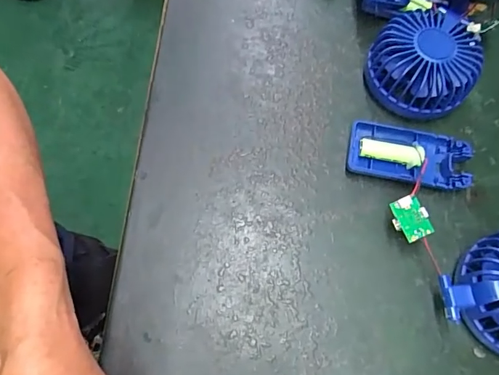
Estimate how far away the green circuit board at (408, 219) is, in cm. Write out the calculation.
Edge pixels: (401, 197), (419, 239)
True span ≈ 3.2 cm
Span in pixels = sqrt((419 - 401)^2 + (239 - 197)^2) = 46 px
Focal length ≈ 430 px
Distance from the camera = focal length * true span / span in pixels = 430 * 3.2 / 46 = 29.9 cm
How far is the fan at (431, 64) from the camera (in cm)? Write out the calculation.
Edge pixels: (364, 63), (484, 63)
True span ≈ 9.9 cm
Span in pixels = 484 - 364 = 120 px
Distance from the camera = focal length * true span / span in pixels = 430 * 9.9 / 120 = 35.5 cm
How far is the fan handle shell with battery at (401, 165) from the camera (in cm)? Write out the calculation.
Edge pixels: (347, 152), (472, 175)
True span ≈ 10.1 cm
Span in pixels = sqrt((472 - 347)^2 + (175 - 152)^2) = 127 px
Distance from the camera = focal length * true span / span in pixels = 430 * 10.1 / 127 = 34.2 cm
